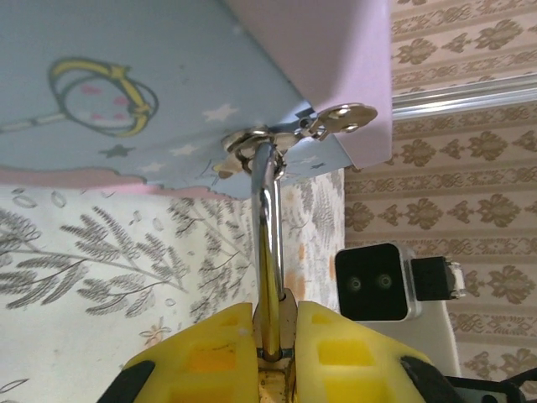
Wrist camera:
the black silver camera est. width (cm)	3.9
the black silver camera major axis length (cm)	7.0
